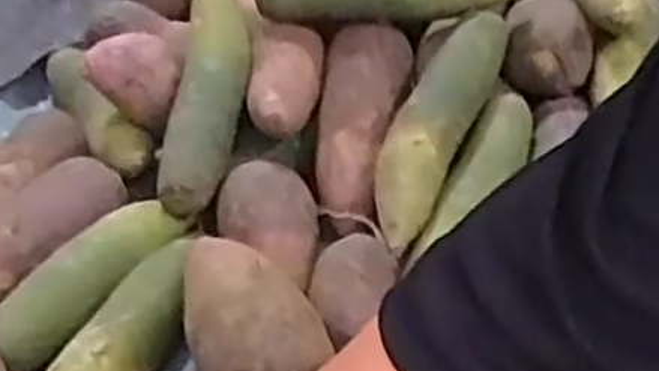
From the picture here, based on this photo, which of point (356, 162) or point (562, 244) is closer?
point (562, 244)

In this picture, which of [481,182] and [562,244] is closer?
[562,244]

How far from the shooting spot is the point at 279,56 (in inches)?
33.17

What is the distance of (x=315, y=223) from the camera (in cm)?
78.2

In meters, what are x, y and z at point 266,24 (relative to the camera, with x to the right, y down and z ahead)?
(-0.053, -0.135, 0.875)

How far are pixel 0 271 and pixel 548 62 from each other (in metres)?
0.459

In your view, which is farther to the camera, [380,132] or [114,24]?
[114,24]

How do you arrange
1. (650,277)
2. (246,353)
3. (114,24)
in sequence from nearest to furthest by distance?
(650,277) → (246,353) → (114,24)

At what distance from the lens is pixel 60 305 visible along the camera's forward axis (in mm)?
724

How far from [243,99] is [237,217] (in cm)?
12.1

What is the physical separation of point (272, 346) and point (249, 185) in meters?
0.175

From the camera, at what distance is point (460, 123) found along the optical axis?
0.808 meters

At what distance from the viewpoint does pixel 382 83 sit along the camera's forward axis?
32.42 inches

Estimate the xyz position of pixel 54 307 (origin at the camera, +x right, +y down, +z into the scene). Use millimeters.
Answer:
(-188, 83, 719)

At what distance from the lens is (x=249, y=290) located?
653 mm

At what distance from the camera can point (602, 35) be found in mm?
885

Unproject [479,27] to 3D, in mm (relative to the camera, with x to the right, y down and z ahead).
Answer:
(122, -128, 841)

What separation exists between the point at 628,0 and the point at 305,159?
0.289 m

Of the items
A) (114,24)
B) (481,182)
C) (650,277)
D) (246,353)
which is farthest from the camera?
(114,24)

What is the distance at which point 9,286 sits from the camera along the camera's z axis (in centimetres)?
74.4

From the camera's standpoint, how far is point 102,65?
2.733 ft

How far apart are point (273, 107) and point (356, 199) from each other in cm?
9.6

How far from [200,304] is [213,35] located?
0.263 m
